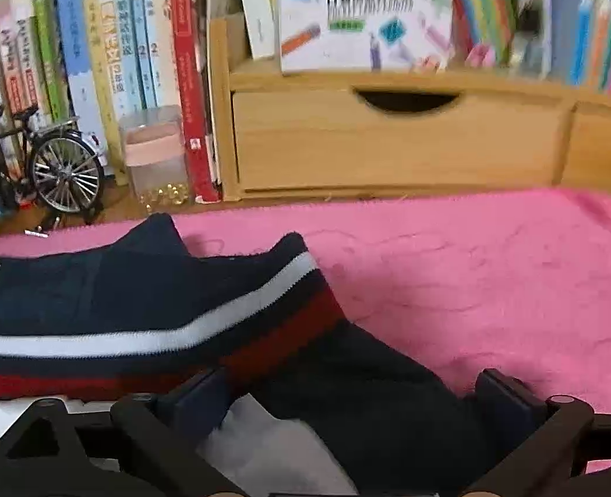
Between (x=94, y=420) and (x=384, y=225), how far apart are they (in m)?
0.201

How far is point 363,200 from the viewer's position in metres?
0.285

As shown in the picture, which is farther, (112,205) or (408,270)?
(112,205)

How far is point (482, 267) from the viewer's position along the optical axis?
0.217 metres

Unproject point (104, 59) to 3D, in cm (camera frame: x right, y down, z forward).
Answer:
(-15.7, -14.5, 28.7)

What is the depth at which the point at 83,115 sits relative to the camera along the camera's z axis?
0.301 m

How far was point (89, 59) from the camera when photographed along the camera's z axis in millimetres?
287

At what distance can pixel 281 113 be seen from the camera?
27.6cm

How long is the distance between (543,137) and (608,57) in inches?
4.12

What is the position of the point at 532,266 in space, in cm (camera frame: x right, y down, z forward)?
(12.4, 0.9, 21.7)

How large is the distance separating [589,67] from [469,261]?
8.42 inches

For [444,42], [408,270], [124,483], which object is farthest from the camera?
[444,42]

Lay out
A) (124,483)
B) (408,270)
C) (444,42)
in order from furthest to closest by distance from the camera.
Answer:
(444,42), (408,270), (124,483)

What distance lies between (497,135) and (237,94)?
7.18 inches

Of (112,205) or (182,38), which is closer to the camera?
(182,38)

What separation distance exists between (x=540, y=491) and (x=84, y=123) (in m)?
0.351

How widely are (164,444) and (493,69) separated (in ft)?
1.035

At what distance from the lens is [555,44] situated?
0.915ft

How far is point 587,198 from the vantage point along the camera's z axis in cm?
27.4

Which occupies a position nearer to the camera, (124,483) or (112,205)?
(124,483)

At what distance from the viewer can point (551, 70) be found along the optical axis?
28.8 centimetres

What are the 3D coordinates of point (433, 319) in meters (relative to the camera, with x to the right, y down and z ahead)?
(0.056, 0.031, 0.186)

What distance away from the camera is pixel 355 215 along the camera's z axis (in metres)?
0.263
